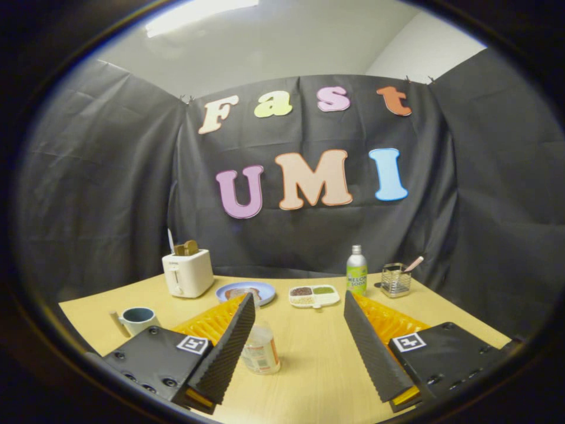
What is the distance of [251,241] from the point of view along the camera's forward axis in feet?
3.318

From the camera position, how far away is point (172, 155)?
1.257m

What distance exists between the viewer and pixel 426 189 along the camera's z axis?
0.690 meters

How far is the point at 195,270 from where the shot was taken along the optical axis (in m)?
0.591

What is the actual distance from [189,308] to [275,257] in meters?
0.550

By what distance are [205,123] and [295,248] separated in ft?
3.890

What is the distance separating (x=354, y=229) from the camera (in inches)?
33.37

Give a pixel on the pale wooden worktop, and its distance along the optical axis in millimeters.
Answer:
(317, 358), 259 millimeters

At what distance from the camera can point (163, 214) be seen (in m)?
1.157

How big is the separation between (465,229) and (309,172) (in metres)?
0.827

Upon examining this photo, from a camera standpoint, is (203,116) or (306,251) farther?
(203,116)

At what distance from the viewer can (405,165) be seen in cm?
77.2

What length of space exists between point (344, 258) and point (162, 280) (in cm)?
88.6

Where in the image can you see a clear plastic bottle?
(259,348)

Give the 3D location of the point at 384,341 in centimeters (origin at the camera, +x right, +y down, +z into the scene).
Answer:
(5.0, 7.6, 6.6)

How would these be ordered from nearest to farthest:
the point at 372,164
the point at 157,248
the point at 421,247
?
the point at 421,247 → the point at 372,164 → the point at 157,248

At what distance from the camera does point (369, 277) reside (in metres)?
0.660

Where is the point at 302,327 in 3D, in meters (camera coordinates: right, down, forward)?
(0.041, 0.321, 0.388)

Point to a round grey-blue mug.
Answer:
[138,320]

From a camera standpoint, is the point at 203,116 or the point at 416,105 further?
the point at 203,116
